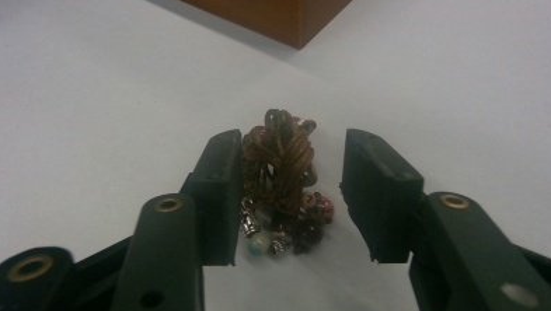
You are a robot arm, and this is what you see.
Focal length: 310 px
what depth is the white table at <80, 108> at 162 millimetres.
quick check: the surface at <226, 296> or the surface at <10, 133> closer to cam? The surface at <226, 296>.
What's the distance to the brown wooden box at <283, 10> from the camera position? 161 millimetres.
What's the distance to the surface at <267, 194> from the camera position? 110 millimetres.
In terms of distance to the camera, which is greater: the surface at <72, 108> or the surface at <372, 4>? The surface at <372, 4>.
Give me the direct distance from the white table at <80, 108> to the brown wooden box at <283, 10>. 121 millimetres.
